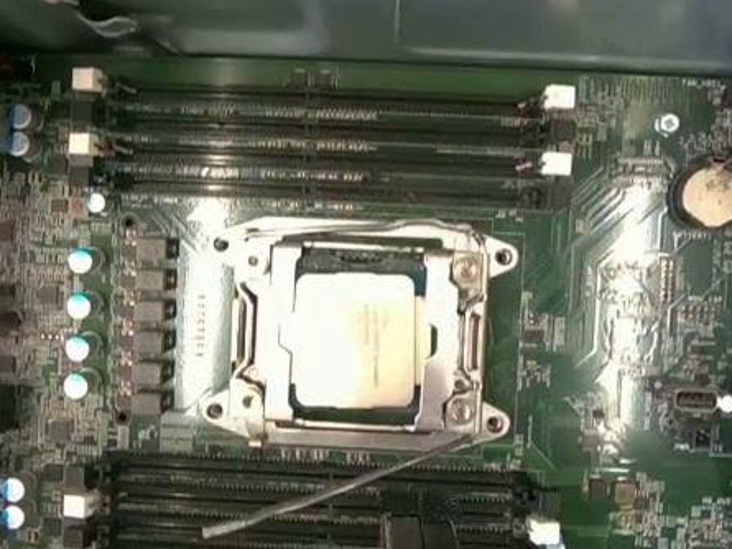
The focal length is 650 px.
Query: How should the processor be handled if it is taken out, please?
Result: Hold it gently by its edges.
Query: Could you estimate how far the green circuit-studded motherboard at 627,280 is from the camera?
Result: roughly 21.9 cm
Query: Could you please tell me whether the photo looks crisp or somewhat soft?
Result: Somewhat soft, with bright glare
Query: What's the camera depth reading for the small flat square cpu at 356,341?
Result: roughly 21.5 cm
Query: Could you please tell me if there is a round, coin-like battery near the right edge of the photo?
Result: Yes, there is.
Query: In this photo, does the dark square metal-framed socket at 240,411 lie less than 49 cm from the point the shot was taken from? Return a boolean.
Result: true
